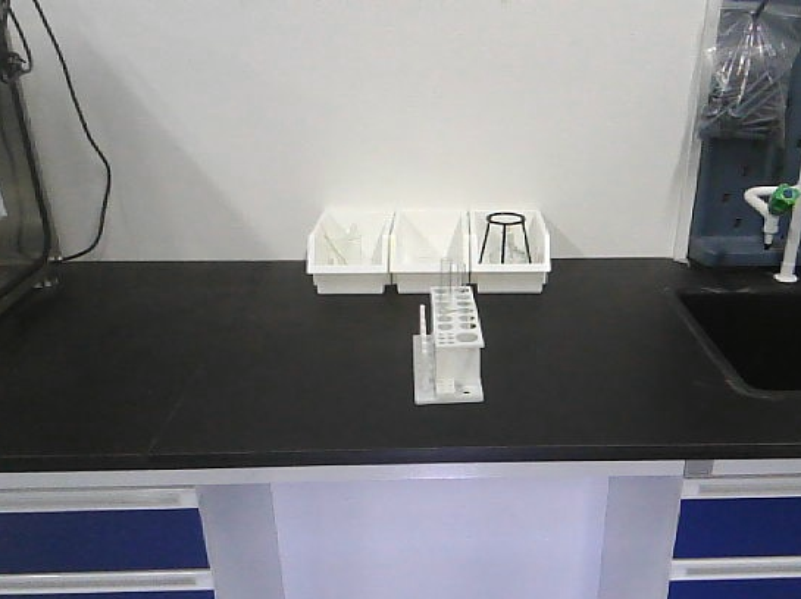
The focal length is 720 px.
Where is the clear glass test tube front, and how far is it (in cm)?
(446, 287), 117.2 cm
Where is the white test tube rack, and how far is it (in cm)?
(446, 366), 106.9 cm
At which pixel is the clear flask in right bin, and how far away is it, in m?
(515, 250), 1.527 m
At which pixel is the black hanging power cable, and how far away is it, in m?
(110, 172), 1.535 m
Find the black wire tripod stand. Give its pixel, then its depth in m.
(490, 220), 1.548 m
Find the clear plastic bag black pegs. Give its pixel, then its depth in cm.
(753, 50), 141.7 cm
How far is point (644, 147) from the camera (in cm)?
151.5
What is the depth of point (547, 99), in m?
1.481
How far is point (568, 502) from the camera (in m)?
1.440
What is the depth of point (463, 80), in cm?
146.0
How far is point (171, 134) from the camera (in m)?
1.505
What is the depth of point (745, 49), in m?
1.419
